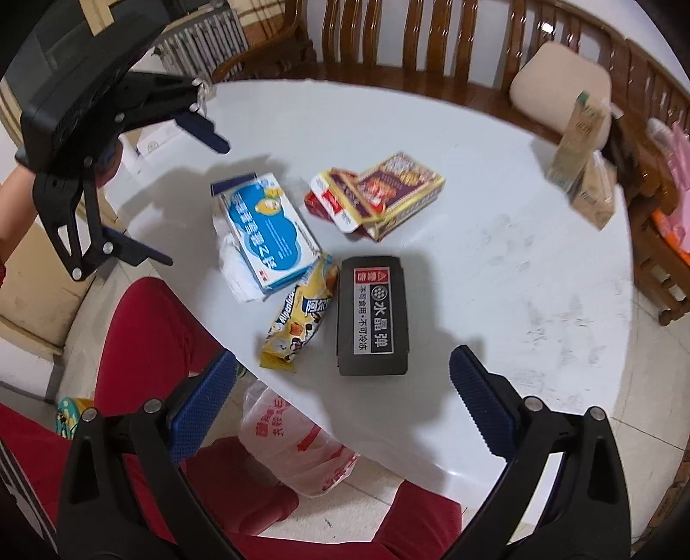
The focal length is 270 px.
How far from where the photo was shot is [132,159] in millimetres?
455

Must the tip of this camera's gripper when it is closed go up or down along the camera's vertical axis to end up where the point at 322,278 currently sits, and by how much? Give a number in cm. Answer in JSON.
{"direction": "up", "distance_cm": 3.5}

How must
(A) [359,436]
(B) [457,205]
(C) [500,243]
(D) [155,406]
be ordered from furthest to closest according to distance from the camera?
(B) [457,205] → (C) [500,243] → (A) [359,436] → (D) [155,406]

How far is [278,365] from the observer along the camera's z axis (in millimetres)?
186

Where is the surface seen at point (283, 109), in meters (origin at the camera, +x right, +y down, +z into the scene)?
(-0.113, -0.309, 0.411)

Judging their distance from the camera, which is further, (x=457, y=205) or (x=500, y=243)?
(x=457, y=205)

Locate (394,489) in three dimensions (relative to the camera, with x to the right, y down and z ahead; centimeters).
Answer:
(12.9, 55.6, 51.9)

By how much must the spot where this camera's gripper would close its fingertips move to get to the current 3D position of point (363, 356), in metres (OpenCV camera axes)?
(0.011, 0.018, 0.046)

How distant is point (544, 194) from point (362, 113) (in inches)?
11.47

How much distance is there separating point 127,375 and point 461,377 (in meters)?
0.43

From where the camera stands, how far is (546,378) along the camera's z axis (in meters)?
0.16

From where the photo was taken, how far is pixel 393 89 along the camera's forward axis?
0.85 meters

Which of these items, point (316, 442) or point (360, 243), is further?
point (316, 442)

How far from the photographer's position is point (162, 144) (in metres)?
0.46

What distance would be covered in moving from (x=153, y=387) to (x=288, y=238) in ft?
1.16

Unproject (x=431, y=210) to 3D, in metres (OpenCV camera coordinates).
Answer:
(0.088, -0.068, 0.255)

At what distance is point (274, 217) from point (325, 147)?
16.3 cm

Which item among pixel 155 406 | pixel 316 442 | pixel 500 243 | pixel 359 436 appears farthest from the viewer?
pixel 316 442

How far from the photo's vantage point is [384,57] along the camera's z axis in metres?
0.96

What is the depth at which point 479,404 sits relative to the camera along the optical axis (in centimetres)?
8.0

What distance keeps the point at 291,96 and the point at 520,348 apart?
554 millimetres

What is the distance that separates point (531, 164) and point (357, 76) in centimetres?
105.0

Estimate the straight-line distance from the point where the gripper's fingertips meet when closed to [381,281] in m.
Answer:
0.08

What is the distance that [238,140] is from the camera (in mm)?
384

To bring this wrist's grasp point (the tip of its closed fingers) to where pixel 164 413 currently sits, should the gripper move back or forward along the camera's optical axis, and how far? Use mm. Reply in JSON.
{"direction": "back", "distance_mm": 69}

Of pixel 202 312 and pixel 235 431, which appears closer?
pixel 202 312

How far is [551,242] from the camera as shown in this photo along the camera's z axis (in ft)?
0.71
